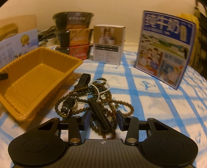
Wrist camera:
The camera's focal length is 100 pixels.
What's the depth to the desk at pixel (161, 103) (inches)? 9.5 inches
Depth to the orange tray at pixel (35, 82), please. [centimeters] 26.2 centimeters
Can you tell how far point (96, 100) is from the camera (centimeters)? 22.4 centimeters
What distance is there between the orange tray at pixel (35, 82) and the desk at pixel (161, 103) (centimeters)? 40.0 centimeters
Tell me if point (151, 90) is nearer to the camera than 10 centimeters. No
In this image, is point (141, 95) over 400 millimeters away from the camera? No
